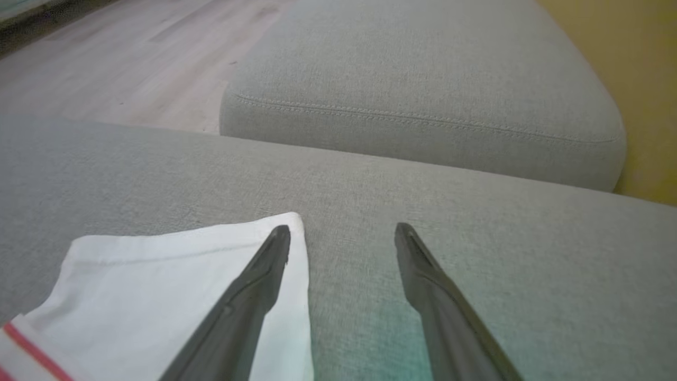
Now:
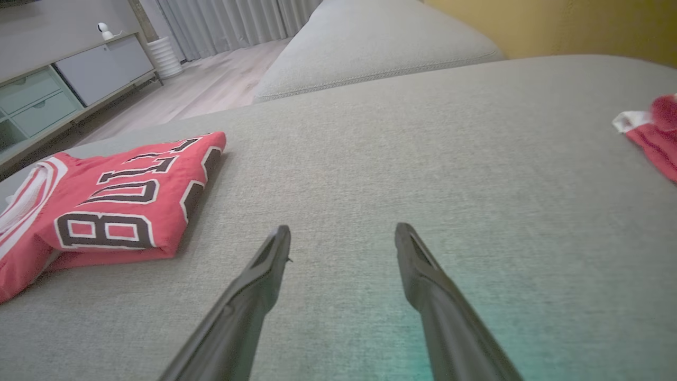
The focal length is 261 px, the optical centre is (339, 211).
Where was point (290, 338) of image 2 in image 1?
out of view
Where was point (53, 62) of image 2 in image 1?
out of view
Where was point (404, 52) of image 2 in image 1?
[482, 92]
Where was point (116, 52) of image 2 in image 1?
out of view
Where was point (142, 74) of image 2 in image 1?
out of view
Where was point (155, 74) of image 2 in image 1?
out of view
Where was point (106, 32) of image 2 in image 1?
out of view
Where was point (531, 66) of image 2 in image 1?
out of view
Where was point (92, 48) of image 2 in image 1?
out of view
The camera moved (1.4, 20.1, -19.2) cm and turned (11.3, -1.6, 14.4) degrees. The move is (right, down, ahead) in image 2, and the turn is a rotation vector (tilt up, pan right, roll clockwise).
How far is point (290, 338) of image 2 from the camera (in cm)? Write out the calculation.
In image 1: out of view, so can't triangulate
Estimated depth ≈ 12.7 cm
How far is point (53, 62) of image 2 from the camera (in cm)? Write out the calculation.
In image 1: out of view, so can't triangulate
Estimated depth ≈ 159.1 cm
